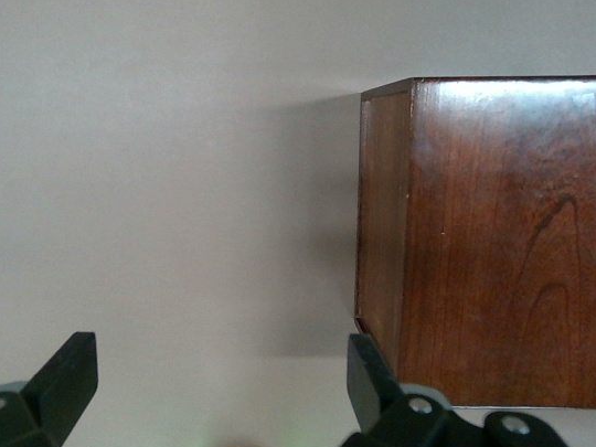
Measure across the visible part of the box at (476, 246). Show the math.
Physical size ~ 33.9 cm
Edge pixels: (476, 78), (476, 404)
Apparent size = 404 - 78 = 326 px
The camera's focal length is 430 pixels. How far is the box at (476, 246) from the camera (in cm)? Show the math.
Depth = focal length * physical size / apparent size = 430 * 33.9 / 326 = 44.7 cm
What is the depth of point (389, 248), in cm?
48.2
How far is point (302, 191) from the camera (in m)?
0.633
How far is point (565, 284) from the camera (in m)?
0.428
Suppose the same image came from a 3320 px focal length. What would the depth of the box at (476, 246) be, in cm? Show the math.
Depth = focal length * physical size / apparent size = 3320 * 33.9 / 326 = 345.2 cm
